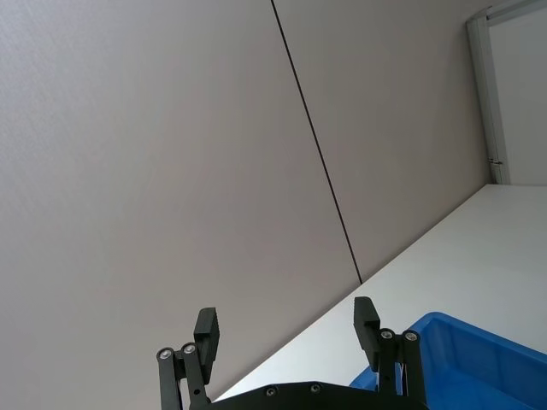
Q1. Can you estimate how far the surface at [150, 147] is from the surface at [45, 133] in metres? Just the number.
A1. 0.100

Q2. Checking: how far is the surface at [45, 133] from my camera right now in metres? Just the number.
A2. 0.328

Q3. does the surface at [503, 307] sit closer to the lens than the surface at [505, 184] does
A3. Yes.

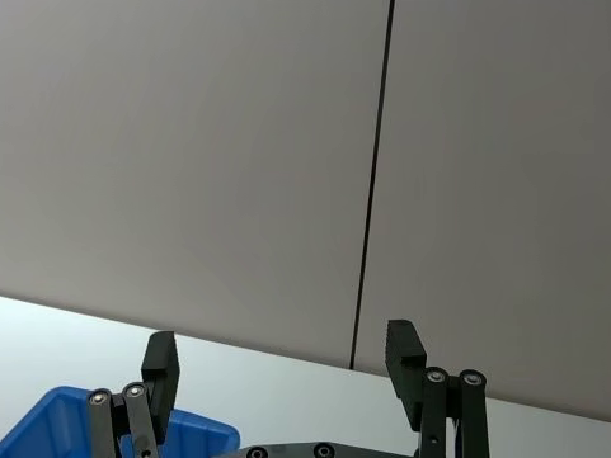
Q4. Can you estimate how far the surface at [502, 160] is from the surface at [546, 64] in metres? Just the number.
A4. 0.087

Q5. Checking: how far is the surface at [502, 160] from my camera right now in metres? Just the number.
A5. 0.460

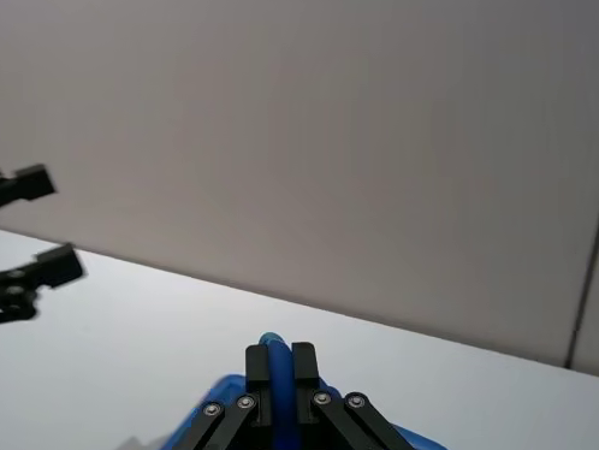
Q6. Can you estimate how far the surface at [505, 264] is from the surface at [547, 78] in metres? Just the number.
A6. 0.160

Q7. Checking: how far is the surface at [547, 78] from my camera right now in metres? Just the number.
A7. 0.357

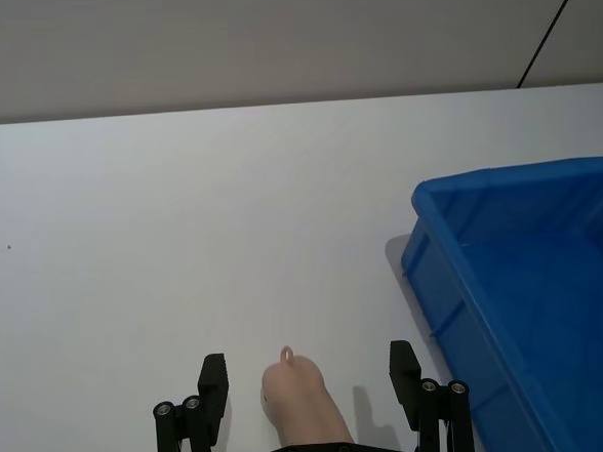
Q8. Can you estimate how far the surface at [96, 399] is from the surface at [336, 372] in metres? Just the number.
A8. 0.133

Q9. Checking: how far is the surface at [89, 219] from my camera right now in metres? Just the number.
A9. 0.272

